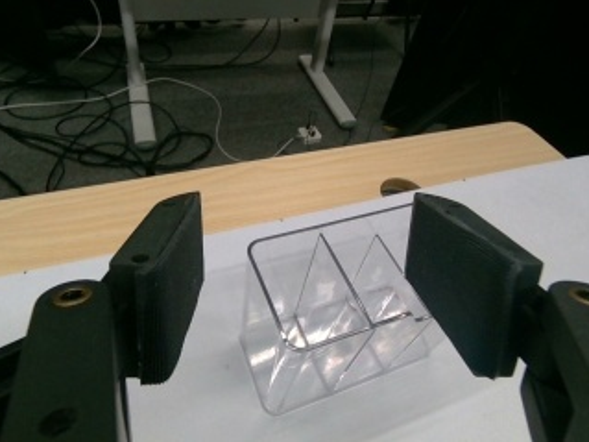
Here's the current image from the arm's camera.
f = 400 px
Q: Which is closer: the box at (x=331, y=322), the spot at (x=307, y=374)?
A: That would be the spot at (x=307, y=374).
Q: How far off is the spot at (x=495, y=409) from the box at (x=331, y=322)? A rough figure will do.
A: About 0.12 m, straight-line.
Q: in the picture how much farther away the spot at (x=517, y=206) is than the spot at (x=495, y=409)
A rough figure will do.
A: By about 0.14 m.
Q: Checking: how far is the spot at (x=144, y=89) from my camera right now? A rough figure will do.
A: Looks like 1.42 m.
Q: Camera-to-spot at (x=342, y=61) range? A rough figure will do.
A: Looks like 1.81 m.
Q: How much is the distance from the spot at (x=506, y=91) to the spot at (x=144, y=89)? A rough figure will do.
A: Approximately 1.20 m.
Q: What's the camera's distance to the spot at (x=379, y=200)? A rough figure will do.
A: Approximately 0.38 m.
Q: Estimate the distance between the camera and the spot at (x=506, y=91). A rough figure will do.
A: 1.21 m or so.
